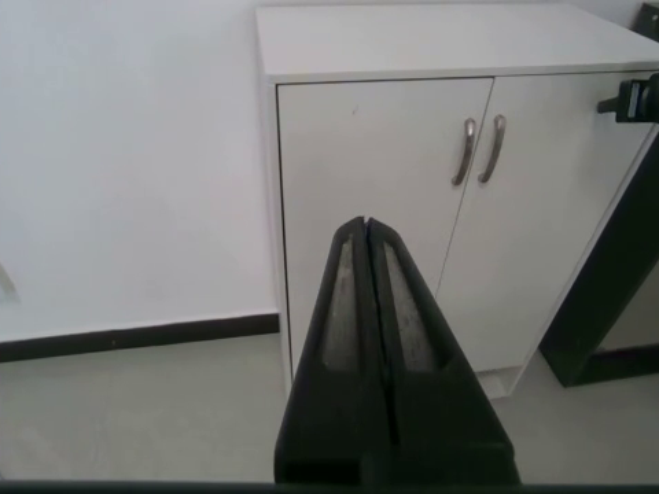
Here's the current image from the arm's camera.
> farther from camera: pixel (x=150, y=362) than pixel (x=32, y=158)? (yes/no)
yes
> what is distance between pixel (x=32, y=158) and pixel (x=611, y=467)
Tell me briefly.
The distance of pixel (x=32, y=158) from pixel (x=611, y=467) is about 147.5 cm.
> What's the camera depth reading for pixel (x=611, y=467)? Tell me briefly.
From the lens, pixel (x=611, y=467) is about 109.5 cm away.
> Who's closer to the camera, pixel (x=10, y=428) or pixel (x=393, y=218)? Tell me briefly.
Of pixel (x=10, y=428) and pixel (x=393, y=218), the lower depth value goes to pixel (x=393, y=218).
